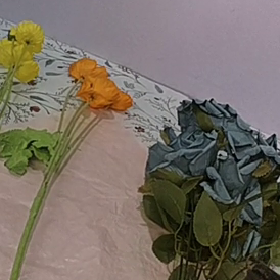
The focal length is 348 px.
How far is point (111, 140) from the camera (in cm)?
45.8
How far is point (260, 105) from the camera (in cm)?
54.0
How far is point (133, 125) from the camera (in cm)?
49.7
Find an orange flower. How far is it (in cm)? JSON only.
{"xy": [99, 87], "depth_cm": 48.8}
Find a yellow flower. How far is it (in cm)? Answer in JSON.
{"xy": [17, 53], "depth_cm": 47.4}
